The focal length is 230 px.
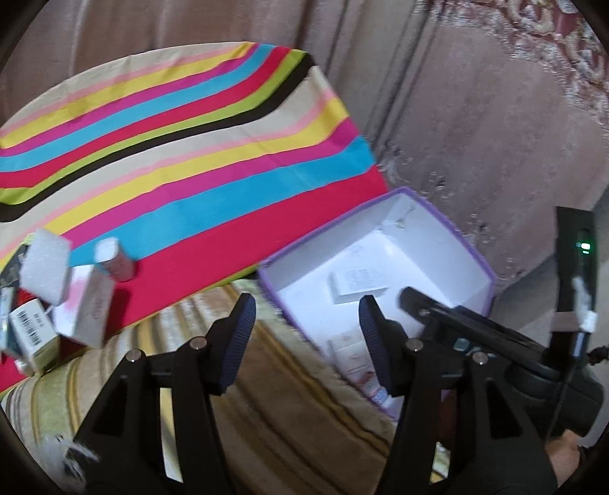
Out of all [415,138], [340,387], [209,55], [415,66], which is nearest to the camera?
[340,387]

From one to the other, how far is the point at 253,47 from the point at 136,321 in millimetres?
650

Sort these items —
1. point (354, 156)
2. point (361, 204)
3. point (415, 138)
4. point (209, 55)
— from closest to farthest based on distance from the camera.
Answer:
point (361, 204)
point (354, 156)
point (209, 55)
point (415, 138)

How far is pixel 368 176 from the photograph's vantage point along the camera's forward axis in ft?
1.26

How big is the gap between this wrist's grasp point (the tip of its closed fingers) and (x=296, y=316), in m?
0.20

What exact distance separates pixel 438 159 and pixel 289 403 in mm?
1017

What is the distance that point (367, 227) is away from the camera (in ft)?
1.34

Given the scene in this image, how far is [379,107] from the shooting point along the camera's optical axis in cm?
87.8

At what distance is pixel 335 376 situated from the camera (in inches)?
5.99

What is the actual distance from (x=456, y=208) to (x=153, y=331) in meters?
1.05

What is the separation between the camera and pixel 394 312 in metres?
0.35

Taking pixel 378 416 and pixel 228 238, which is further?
pixel 228 238

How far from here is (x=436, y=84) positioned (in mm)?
670

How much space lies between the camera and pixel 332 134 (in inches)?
16.19

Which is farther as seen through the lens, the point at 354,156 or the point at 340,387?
the point at 354,156

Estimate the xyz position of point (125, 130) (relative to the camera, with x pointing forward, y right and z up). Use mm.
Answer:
(344, -386, 229)

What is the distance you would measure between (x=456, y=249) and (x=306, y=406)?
1.166ft

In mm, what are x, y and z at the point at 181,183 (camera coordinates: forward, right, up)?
(282, -173, 76)

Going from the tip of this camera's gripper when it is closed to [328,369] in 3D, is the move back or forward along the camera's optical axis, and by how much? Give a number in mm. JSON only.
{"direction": "forward", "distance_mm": 24}

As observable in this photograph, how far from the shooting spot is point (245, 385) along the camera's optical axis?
11.2cm

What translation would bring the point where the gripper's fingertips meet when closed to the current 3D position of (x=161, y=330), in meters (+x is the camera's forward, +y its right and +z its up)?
(0.005, -0.105, -0.032)

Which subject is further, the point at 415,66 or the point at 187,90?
the point at 415,66

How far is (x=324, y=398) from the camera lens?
0.12 metres

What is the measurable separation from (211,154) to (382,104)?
2.758 ft

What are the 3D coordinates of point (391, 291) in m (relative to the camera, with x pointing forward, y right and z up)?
(0.373, 0.144, -0.090)

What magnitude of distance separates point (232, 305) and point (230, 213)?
129 millimetres

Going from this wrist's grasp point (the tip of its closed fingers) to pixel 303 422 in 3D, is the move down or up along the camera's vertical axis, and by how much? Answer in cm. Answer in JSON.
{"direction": "down", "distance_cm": 6.5}
